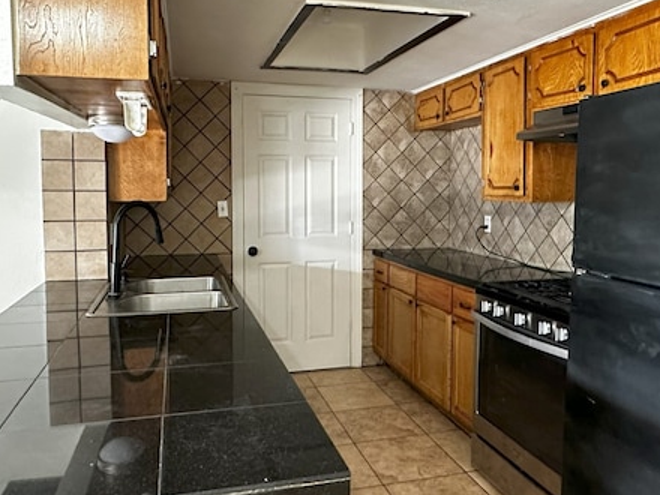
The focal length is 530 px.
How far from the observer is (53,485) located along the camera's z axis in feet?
2.69

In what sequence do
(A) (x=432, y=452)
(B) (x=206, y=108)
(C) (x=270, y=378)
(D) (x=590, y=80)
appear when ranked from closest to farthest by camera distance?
(C) (x=270, y=378) → (D) (x=590, y=80) → (A) (x=432, y=452) → (B) (x=206, y=108)

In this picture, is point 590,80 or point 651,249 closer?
point 651,249

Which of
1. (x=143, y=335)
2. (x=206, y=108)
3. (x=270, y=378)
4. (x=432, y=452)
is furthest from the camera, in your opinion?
(x=206, y=108)

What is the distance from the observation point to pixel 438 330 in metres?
3.05

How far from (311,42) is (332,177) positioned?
1.19m

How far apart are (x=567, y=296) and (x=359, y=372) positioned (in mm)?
2051

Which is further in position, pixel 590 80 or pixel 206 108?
pixel 206 108

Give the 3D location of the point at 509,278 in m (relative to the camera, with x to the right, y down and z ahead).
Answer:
(0.91, 0.15, 2.69)

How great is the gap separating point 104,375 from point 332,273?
273 cm

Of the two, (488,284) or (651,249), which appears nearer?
(651,249)

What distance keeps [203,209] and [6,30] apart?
2.42 metres

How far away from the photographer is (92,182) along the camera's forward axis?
2.48m

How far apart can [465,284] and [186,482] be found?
2.07 meters

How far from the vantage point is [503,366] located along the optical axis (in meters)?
2.35

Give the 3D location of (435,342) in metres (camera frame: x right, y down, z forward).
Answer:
(0.61, 0.55, 3.09)

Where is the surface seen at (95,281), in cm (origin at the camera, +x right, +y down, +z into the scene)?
(-113, 16, 252)

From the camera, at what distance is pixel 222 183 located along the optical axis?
12.0 ft

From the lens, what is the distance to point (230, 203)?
3.68 metres

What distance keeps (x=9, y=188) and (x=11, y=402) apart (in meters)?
1.65

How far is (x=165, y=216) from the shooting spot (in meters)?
3.52

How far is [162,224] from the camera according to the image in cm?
350

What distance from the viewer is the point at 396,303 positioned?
11.8 feet
